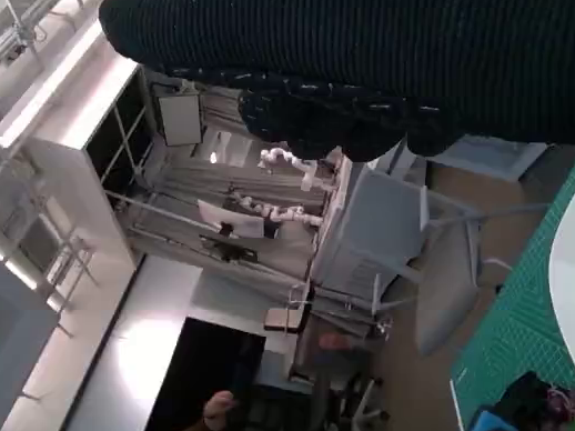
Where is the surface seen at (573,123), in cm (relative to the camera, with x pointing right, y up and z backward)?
(4.4, 1.4, -6.5)

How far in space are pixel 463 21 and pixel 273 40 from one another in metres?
0.034

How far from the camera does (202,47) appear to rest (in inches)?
3.55

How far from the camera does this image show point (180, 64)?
0.095m

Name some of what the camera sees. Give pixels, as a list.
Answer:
- grapes (564, 409)

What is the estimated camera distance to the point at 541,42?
0.202ft

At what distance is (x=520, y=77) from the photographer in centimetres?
6.5

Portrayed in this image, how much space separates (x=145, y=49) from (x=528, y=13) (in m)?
0.074

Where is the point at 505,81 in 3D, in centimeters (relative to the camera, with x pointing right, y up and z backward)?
(3.4, 2.1, -6.6)

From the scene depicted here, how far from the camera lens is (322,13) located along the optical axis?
0.076 metres

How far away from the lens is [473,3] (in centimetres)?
6.5

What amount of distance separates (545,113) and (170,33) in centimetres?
7.2

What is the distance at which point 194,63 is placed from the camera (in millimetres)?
93

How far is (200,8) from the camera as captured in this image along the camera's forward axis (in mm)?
87
